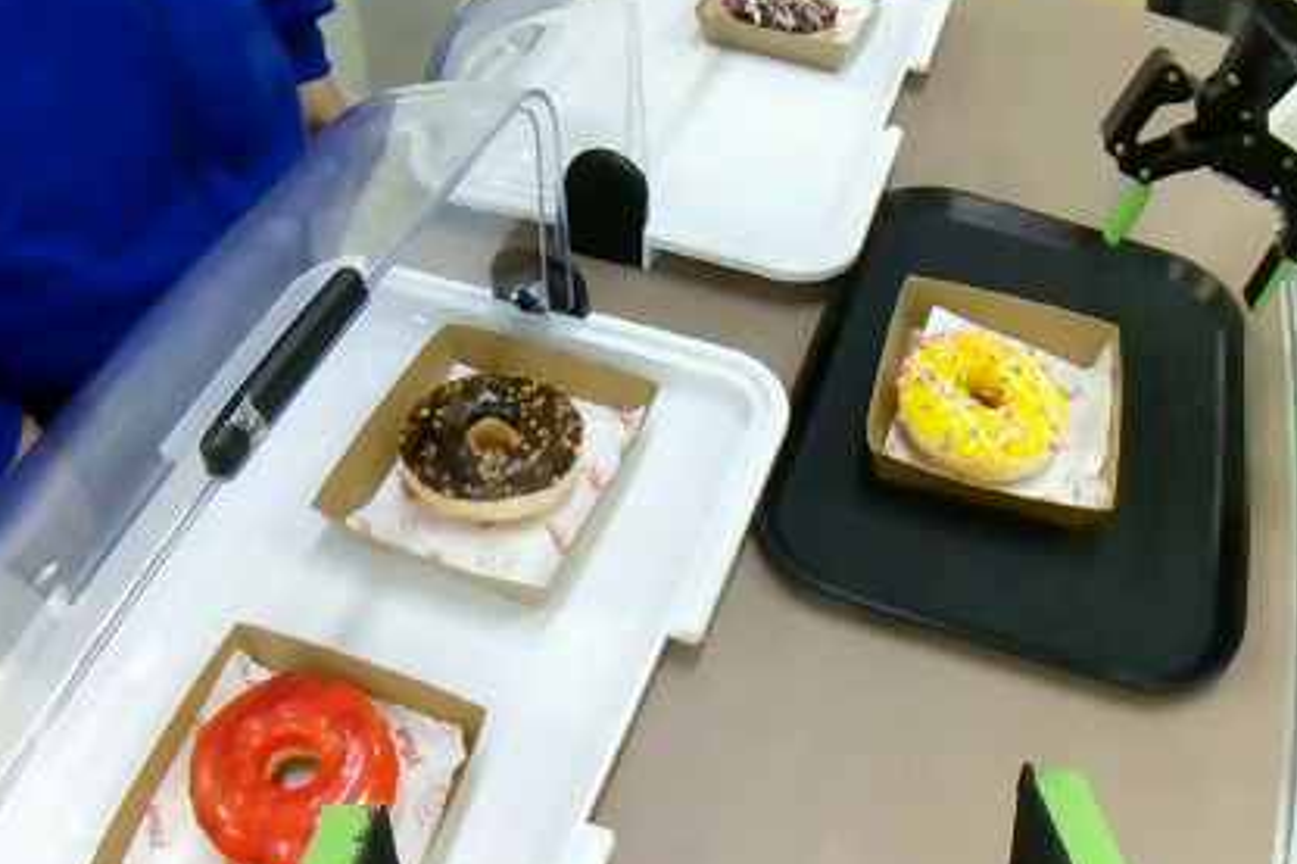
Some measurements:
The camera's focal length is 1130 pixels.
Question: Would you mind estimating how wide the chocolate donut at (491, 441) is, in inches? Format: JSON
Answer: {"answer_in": 3.5}

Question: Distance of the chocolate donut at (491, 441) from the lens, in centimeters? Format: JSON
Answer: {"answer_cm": 57.2}

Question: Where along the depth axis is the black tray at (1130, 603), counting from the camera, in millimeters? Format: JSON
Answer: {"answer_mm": 541}

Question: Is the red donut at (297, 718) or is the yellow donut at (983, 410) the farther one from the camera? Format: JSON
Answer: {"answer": "yellow donut"}

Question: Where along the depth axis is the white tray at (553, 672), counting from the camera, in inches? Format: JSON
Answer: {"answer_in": 20.3}

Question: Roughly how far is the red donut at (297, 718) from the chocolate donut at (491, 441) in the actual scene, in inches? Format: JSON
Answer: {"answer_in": 7.0}

